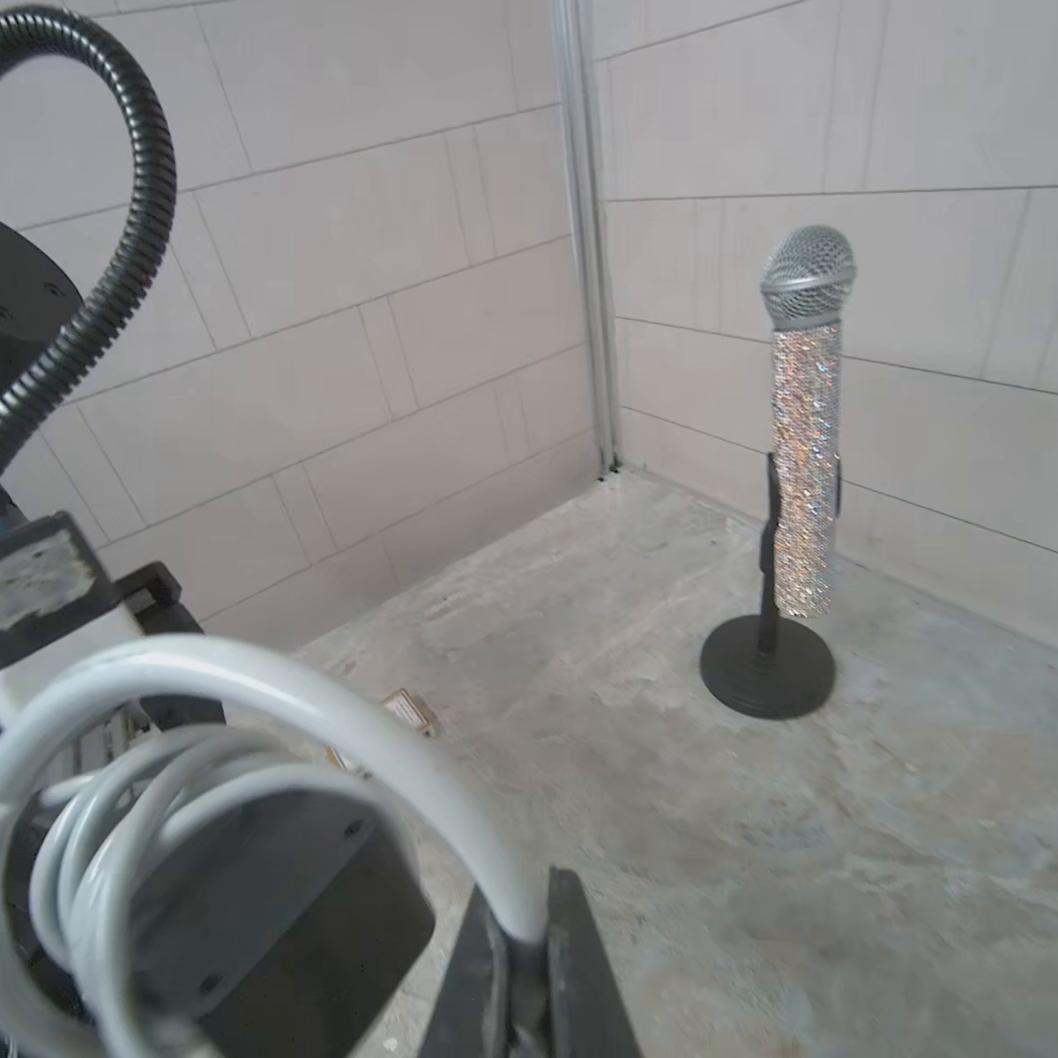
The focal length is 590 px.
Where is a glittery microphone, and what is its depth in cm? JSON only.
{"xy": [809, 270], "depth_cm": 33.0}
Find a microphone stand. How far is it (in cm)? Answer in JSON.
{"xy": [769, 666], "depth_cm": 53.1}
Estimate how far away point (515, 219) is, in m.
0.727
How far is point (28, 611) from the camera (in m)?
0.152
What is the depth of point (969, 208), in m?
0.442
